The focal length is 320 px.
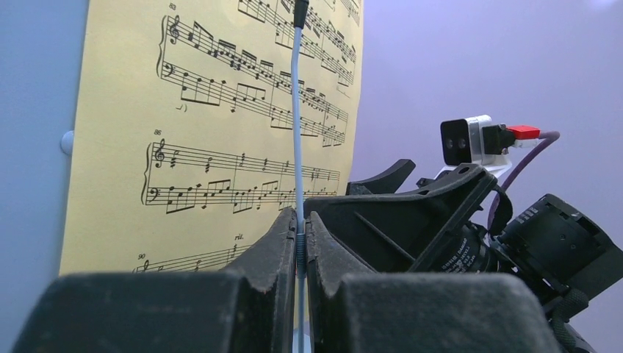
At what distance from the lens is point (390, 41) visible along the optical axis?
20.17 inches

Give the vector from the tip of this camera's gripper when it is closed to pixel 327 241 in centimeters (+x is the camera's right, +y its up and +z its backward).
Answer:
(0.9, -0.2, 4.7)

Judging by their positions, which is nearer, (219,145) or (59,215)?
(59,215)

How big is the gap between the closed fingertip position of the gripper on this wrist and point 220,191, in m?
0.04

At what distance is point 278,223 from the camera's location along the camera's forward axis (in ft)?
0.41

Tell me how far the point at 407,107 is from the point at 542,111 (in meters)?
0.19

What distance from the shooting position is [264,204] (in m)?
0.18

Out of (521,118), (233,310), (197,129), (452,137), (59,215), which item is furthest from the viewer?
(521,118)

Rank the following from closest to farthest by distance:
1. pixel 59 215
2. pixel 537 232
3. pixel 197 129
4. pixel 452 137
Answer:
pixel 59 215, pixel 197 129, pixel 537 232, pixel 452 137

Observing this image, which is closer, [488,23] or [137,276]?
[137,276]

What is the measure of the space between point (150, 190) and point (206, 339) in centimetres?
10.4

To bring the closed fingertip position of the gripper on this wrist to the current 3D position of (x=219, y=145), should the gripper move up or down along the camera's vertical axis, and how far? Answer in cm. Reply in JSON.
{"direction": "up", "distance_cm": 3.3}

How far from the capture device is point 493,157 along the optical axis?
253 millimetres

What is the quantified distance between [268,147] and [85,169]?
3.63 inches

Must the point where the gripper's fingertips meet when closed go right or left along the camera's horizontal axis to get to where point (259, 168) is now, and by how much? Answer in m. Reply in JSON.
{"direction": "left", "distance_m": 0.023}

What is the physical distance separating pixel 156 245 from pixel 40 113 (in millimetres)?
60

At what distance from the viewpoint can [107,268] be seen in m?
0.11

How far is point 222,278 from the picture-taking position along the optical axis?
0.03 meters

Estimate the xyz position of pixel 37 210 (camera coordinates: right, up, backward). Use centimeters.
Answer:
(-8.0, -0.9, -9.3)

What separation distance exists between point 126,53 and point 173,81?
0.76 inches

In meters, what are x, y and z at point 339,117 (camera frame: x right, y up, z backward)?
(0.026, 0.048, -0.244)

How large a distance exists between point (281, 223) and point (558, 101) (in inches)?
20.51

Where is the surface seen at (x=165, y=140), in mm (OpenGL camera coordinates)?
(-55, 15, -123)

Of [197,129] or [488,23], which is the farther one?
[488,23]

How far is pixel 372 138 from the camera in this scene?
52.6cm

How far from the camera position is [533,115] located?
46.7 cm

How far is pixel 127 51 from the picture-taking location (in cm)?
10.7
